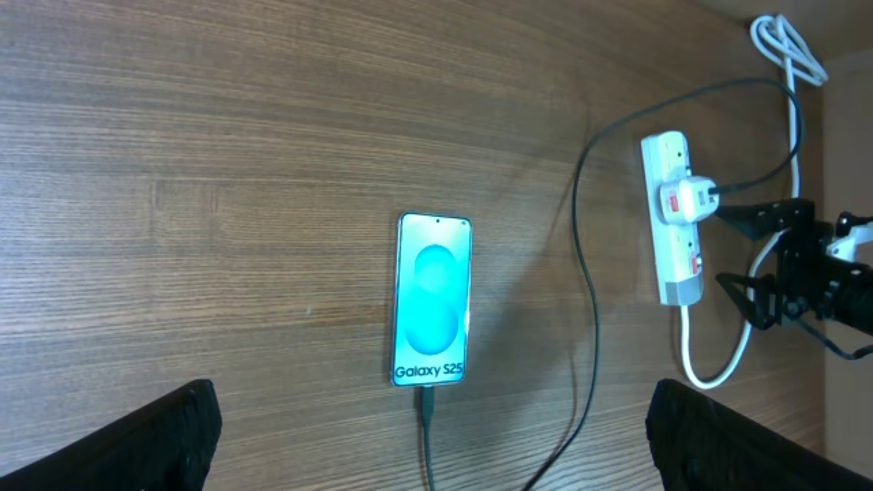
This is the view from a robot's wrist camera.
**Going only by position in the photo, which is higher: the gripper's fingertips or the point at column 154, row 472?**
the gripper's fingertips

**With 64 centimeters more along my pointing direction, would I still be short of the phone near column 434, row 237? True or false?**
false

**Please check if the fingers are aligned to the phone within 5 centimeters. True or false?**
false

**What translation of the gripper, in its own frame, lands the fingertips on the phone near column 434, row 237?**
0.3 centimeters to the left, 9.0 centimeters down and 27.6 centimeters forward

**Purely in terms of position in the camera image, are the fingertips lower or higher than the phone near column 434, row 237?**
lower

